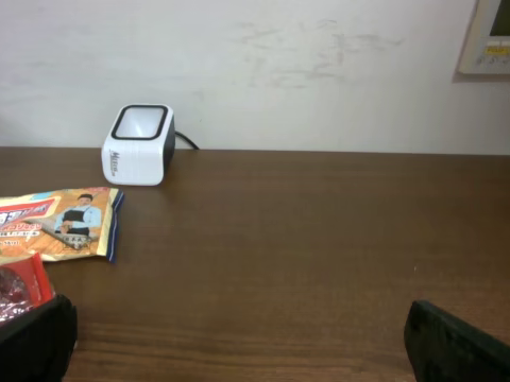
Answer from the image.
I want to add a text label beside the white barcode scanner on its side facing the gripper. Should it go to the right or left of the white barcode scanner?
right
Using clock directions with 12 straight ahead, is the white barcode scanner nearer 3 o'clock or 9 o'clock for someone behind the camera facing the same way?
9 o'clock
